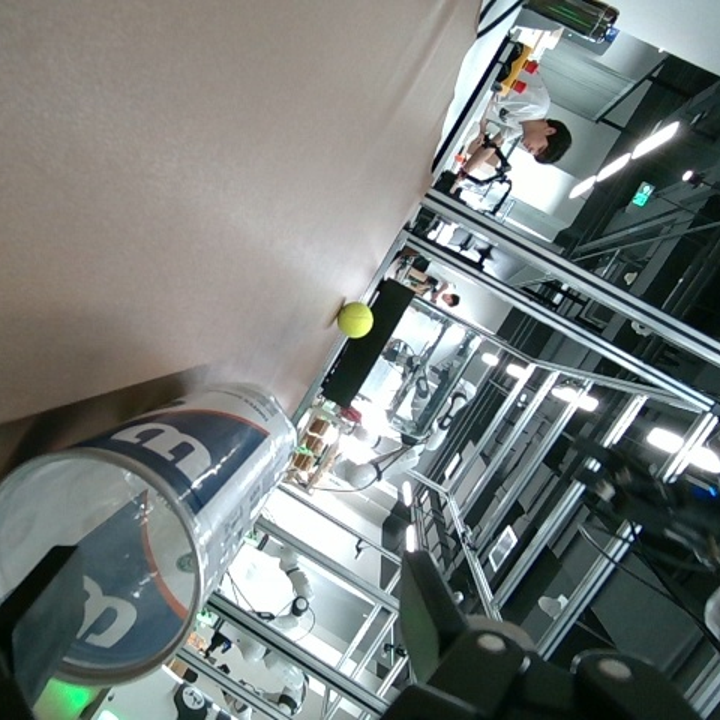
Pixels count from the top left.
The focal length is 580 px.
<question>By how much, and which way, is the can off to the side of the gripper? No need to be exact. Write numbers in words.</question>
<answer>left thirty-three millimetres</answer>
<question>how far is the can in front of gripper along the direction its pointing
No need to be exact. Write numbers in words.</question>
<answer>forty-eight millimetres</answer>
